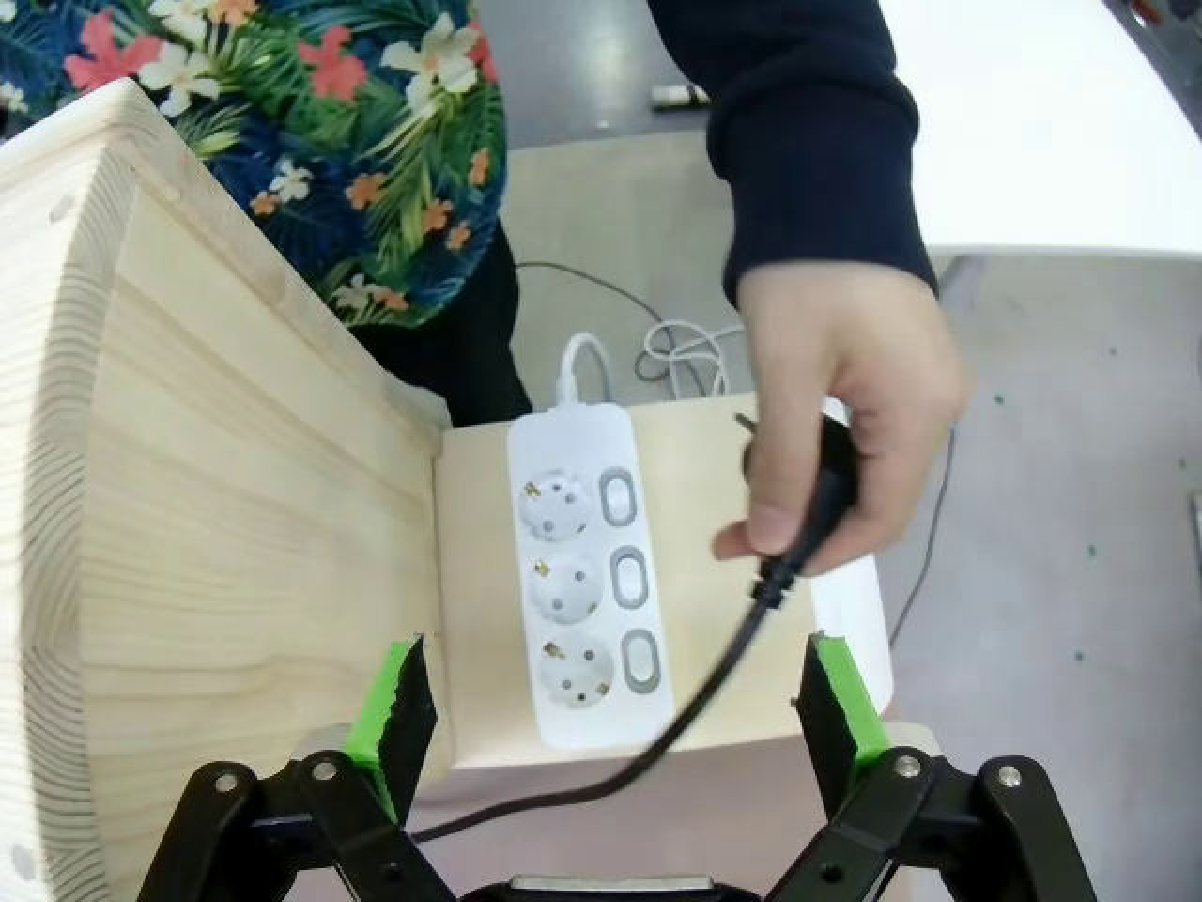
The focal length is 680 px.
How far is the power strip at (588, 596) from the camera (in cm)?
35.5
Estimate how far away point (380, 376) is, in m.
0.315
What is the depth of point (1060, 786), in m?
1.113
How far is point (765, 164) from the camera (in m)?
0.196
